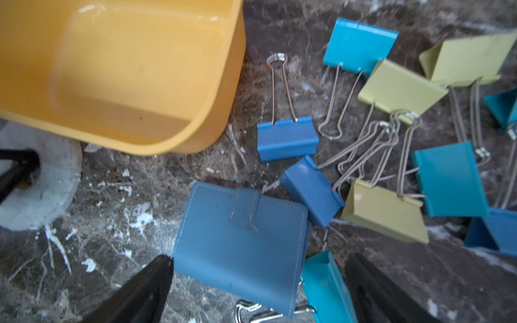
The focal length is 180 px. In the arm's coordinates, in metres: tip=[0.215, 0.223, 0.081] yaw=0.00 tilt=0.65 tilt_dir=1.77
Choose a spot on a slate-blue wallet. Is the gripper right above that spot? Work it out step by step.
Slate-blue wallet: pixel (240, 237)
Spot straight below the gripper: (266, 243)
Offset right in the image ≈ -0.020 m
Offset up in the image ≈ 0.003 m
Image right, in the arm's axes = (cos(yaw), sin(yaw)) = (cos(0.00), sin(0.00)) = (1.000, 0.000)
Image up, in the arm's axes = (-sin(yaw), cos(yaw)) = (0.000, 1.000)
Move = offset right × image right + offset up × image up = -0.020 × (1.000, 0.000) + 0.003 × (0.000, 1.000) = (-0.020, 0.003) m
Goal = tip + move = (0.215, 0.223) + (-0.020, 0.003) = (0.195, 0.226) m
Length of the move = √((-0.020)² + 0.003²) = 0.02022 m
Lined up (within 0.02 m)? 0.02022 ≥ 0.02, so no
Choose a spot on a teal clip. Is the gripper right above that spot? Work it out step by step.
Teal clip: pixel (324, 282)
Spot straight below the gripper: (266, 243)
Offset right in the image ≈ 0.043 m
Offset up in the image ≈ -0.026 m
Image right, in the arm's axes = (cos(yaw), sin(yaw)) = (cos(0.00), sin(0.00)) = (1.000, 0.000)
Image up, in the arm's axes = (-sin(yaw), cos(yaw)) = (0.000, 1.000)
Move = offset right × image right + offset up × image up = 0.043 × (1.000, 0.000) + (-0.026) × (0.000, 1.000) = (0.043, -0.026) m
Goal = tip + move = (0.215, 0.223) + (0.043, -0.026) = (0.258, 0.197) m
Length of the move = √(0.043² + (-0.026)²) = 0.050 m
Lined up (within 0.02 m)? 0.050 ≥ 0.02, so no
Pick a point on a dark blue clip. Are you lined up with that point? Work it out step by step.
Dark blue clip: pixel (286, 139)
Spot straight below the gripper: (266, 243)
Offset right in the image ≈ 0.017 m
Offset up in the image ≈ 0.077 m
Image right, in the arm's axes = (cos(yaw), sin(yaw)) = (cos(0.00), sin(0.00)) = (1.000, 0.000)
Image up, in the arm's axes = (-sin(yaw), cos(yaw)) = (0.000, 1.000)
Move = offset right × image right + offset up × image up = 0.017 × (1.000, 0.000) + 0.077 × (0.000, 1.000) = (0.017, 0.077) m
Goal = tip + move = (0.215, 0.223) + (0.017, 0.077) = (0.232, 0.300) m
Length of the move = √(0.017² + 0.077²) = 0.079 m
Lined up (within 0.02 m)? 0.079 ≥ 0.02, so no
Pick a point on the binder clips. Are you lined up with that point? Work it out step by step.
Binder clips: pixel (392, 209)
Spot straight below the gripper: (266, 243)
Offset right in the image ≈ 0.095 m
Offset up in the image ≈ 0.025 m
Image right, in the arm's axes = (cos(yaw), sin(yaw)) = (cos(0.00), sin(0.00)) = (1.000, 0.000)
Image up, in the arm's axes = (-sin(yaw), cos(yaw)) = (0.000, 1.000)
Move = offset right × image right + offset up × image up = 0.095 × (1.000, 0.000) + 0.025 × (0.000, 1.000) = (0.095, 0.025) m
Goal = tip + move = (0.215, 0.223) + (0.095, 0.025) = (0.310, 0.248) m
Length of the move = √(0.095² + 0.025²) = 0.098 m
Lined up (within 0.02 m)? 0.098 ≥ 0.02, so no
